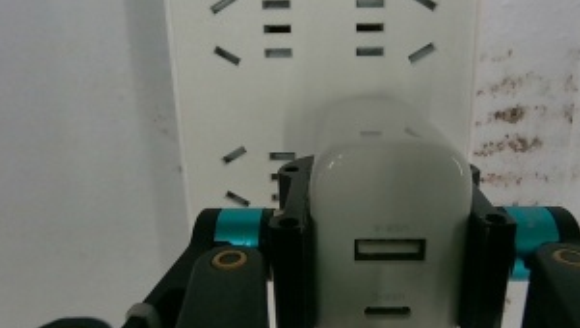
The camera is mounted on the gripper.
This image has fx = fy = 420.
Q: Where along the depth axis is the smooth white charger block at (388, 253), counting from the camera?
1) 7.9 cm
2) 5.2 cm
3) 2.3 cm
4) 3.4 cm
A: 1
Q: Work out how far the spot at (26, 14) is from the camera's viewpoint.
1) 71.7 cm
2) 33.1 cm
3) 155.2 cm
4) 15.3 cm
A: 4
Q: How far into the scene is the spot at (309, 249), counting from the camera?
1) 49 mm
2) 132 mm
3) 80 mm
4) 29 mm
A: 3
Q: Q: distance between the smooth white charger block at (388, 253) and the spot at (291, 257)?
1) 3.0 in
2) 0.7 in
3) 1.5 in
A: 2
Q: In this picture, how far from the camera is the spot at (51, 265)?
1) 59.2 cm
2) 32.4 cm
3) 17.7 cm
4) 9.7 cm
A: 3
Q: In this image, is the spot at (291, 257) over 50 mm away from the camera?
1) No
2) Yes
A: 2
